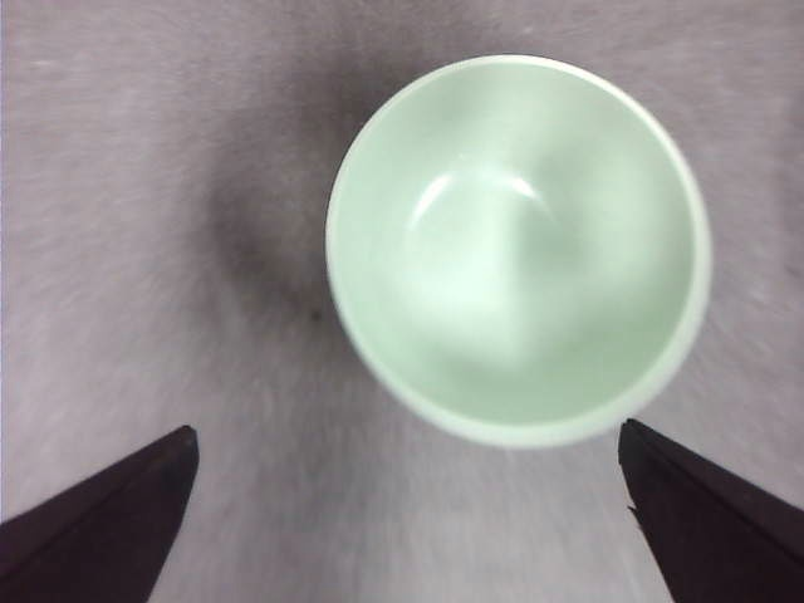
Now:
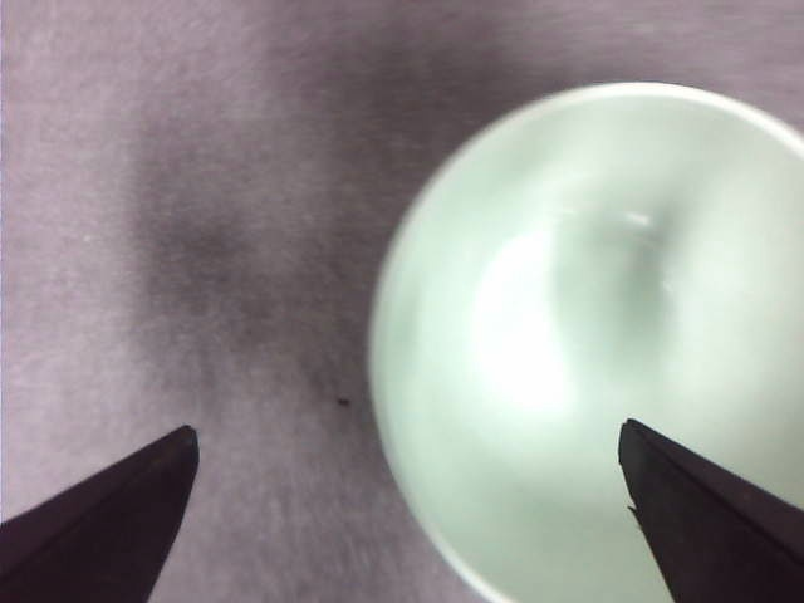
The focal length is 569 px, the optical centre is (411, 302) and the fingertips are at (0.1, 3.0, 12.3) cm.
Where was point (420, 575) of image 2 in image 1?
[380, 442]
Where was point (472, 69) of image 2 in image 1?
[402, 65]
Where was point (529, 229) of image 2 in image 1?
[448, 176]
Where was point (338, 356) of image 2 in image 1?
[310, 281]
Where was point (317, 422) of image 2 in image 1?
[296, 332]
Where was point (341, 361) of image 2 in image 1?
[312, 285]
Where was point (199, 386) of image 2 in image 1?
[206, 309]
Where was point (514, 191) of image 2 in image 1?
[434, 144]
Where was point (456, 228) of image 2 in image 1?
[389, 169]
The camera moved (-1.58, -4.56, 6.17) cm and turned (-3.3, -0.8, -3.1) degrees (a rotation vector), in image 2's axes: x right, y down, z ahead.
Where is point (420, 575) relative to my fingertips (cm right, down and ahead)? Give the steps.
Same point in image 1: (380, 442)
Lens distortion: small
With the camera's turn undone = (380, 442) rotated by (3.3, 0.8, 3.1) degrees = (382, 406)
Disparity in y = 406 - 575 = -169 px
Pixels from centre = 406 - 302 = 104 px
Depth = (focal length * move down - pixels from centre * move ahead) / disparity = (569 * (-4.56) - 104 * 6.17) / (-169) = (-2594.64 - 641.68) / (-169) = -3236.32 / (-169) = 19.1 cm
Right of the camera = (x - centre x) * depth / focal length = (420 - 411) * 19.1 / 569 = 0.3 cm
Down from the camera = (y - centre y) * depth / focal length = (575 - 302) * 19.1 / 569 = 9.2 cm
Offset = (right, down, depth) - fingertips = (0.3, 9.2, 19.1) - (0.1, 3.0, 12.3) = (0.2, 6.2, 6.8) cm
Between the fingers? no
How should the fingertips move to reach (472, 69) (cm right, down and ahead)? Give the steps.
Same point in image 1: (402, 65)
Lens distortion: small
With the camera's turn undone = (402, 65) rotated by (3.3, 0.8, 3.1) degrees = (424, 26)
Disparity in x = 424 - 472 = -48 px
Pixels from centre = 424 - 411 = 13 px
Depth = (focal length * move right - pixels from centre * move ahead) / disparity = (569 * (-1.58) - 13 * 6.17) / (-48) = (-899.02 - 80.21) / (-48) = -979.23 / (-48) = 20.4 cm
Right of the camera = (x - centre x) * depth / focal length = (472 - 411) * 20.4 / 569 = 2.2 cm
Down from the camera = (y - centre y) * depth / focal length = (69 - 302) * 20.4 / 569 = -8.4 cm
Offset = (right, down, depth) - fingertips = (2.2, -8.4, 20.4) - (0.1, 3.0, 12.3) = (2.1, -11.4, 8.1) cm
Between the fingers? no
